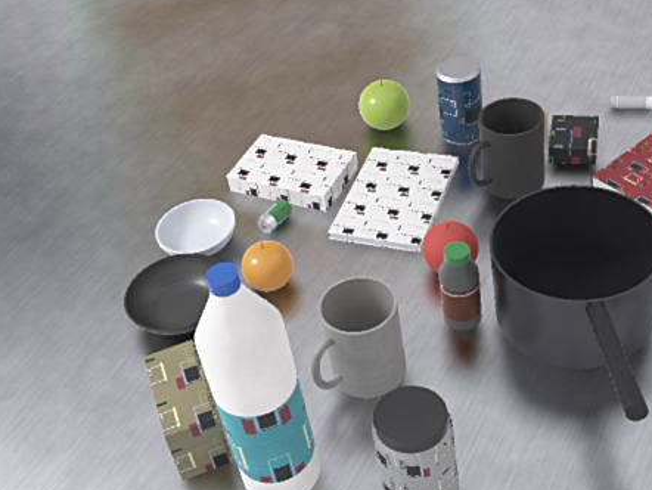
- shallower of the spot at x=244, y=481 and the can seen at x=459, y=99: spot at x=244, y=481
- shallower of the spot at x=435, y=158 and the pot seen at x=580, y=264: pot seen at x=580, y=264
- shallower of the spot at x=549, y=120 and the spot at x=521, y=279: spot at x=521, y=279
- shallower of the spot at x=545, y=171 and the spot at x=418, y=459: spot at x=418, y=459
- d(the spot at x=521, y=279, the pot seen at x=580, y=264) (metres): 0.08
